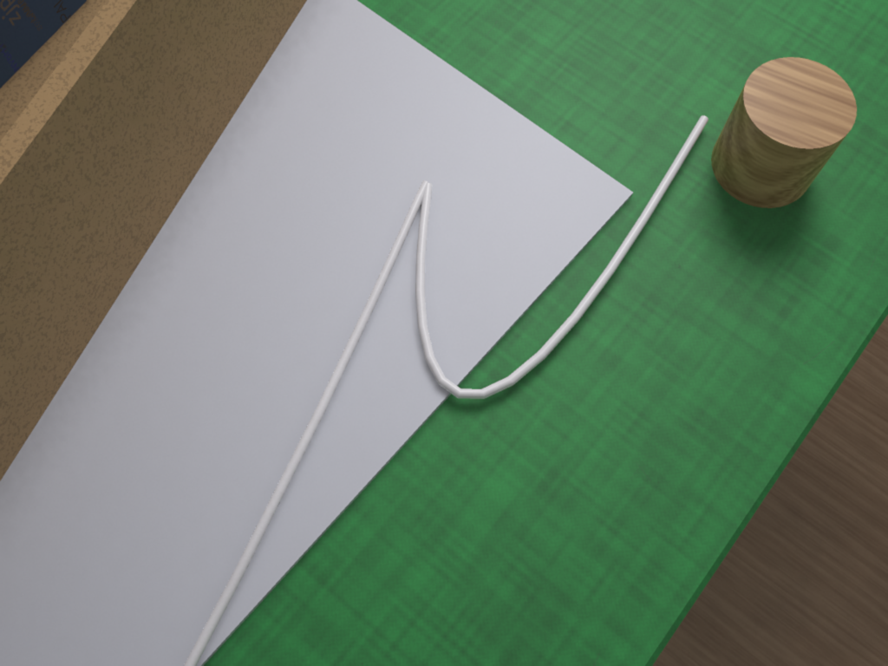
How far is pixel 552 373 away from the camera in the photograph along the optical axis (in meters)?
0.273

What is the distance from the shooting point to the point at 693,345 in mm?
276

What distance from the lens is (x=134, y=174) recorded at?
0.264 metres

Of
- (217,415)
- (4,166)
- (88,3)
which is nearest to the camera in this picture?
(4,166)

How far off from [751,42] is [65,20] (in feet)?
0.862

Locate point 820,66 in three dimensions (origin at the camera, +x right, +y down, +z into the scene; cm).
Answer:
(12.3, -8.7, 27.6)

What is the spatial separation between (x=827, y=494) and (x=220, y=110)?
2.802ft

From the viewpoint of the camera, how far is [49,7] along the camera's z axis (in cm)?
31.1

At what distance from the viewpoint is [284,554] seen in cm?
24.8

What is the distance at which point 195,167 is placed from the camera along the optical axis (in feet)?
0.975

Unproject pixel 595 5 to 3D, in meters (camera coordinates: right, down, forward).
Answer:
(0.060, -0.129, 0.332)

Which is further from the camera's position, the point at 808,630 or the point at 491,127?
the point at 808,630

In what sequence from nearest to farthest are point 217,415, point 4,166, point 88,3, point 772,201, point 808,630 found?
point 4,166, point 217,415, point 772,201, point 88,3, point 808,630

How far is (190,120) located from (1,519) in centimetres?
13.9

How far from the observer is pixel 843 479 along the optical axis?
94.2cm

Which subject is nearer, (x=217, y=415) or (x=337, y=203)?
(x=217, y=415)

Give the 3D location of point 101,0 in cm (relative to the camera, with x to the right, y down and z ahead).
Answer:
(-13.3, -12.9, 32.6)

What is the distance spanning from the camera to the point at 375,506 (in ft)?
0.841

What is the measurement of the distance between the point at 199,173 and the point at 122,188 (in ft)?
0.140

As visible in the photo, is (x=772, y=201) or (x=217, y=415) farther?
(x=772, y=201)

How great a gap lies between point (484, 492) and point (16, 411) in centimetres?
14.3

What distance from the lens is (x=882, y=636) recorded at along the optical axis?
0.879 metres
